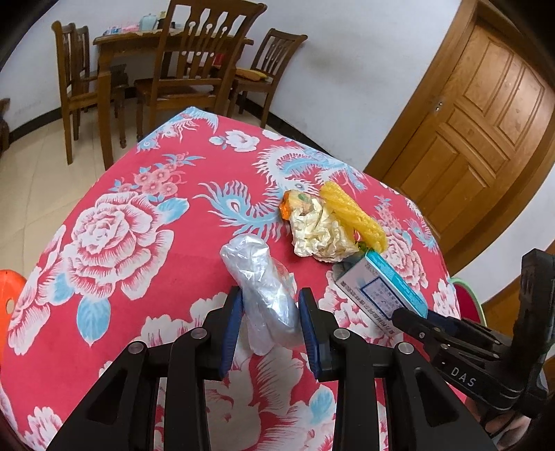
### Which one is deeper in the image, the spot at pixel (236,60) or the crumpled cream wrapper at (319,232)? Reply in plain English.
As for the crumpled cream wrapper at (319,232) and the spot at pixel (236,60), the farther away is the spot at pixel (236,60).

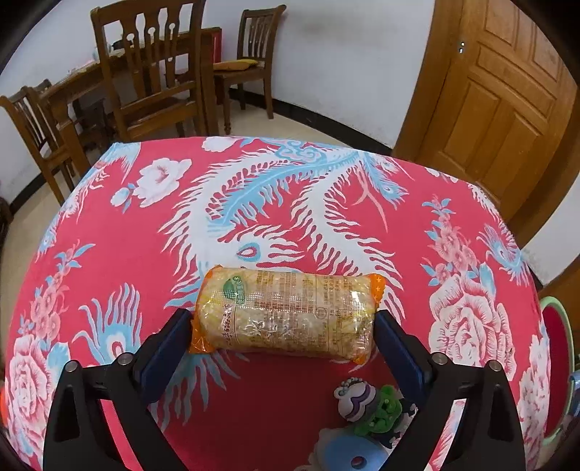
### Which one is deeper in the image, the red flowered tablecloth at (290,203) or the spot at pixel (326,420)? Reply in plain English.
As for the spot at pixel (326,420) and the red flowered tablecloth at (290,203), the farther away is the red flowered tablecloth at (290,203).

